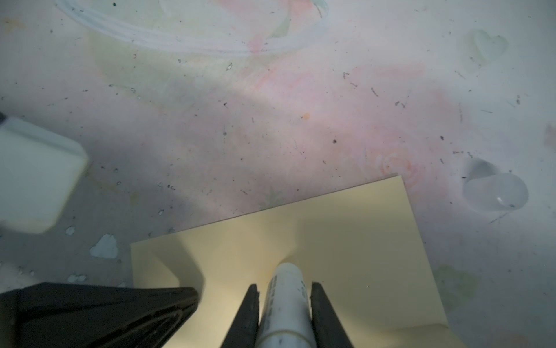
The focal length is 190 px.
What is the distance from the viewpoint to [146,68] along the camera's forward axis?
0.598 feet

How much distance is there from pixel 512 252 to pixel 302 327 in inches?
7.77

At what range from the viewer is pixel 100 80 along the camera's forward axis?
179 mm

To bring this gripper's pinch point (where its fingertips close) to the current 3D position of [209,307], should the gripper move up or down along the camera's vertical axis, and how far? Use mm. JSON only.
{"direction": "down", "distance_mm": 35}

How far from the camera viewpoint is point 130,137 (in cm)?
16.9

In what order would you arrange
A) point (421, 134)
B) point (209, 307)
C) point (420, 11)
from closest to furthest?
1. point (209, 307)
2. point (421, 134)
3. point (420, 11)

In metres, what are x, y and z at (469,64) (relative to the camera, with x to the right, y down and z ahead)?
(0.179, -0.106, 0.188)

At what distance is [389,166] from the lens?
0.549ft

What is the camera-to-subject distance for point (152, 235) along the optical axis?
154mm

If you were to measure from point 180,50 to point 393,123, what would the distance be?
208 millimetres

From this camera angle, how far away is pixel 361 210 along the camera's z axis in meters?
0.160

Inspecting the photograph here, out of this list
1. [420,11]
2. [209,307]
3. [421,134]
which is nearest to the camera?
[209,307]

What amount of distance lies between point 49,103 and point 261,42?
197mm

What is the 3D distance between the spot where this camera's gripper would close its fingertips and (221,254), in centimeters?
7.3

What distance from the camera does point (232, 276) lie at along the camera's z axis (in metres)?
0.148

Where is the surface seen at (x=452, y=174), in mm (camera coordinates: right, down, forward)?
(145, -7, 167)

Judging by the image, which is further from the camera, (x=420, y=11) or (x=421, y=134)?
(x=420, y=11)

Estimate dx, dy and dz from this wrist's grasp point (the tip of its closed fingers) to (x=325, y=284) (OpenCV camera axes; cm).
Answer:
(3.3, 2.2, 5.4)

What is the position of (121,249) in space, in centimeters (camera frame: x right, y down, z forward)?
(-12.5, 4.8, 15.1)

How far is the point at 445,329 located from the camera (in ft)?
0.472

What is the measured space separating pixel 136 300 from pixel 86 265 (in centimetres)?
7.9

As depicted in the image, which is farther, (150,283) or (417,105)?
(417,105)

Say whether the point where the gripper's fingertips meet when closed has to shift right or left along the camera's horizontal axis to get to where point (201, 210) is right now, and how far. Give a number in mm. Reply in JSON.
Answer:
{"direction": "left", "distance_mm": 64}

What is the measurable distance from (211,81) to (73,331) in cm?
17.6

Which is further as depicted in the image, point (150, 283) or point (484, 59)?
point (484, 59)

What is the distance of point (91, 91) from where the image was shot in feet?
0.580

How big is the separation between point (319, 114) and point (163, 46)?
0.526 feet
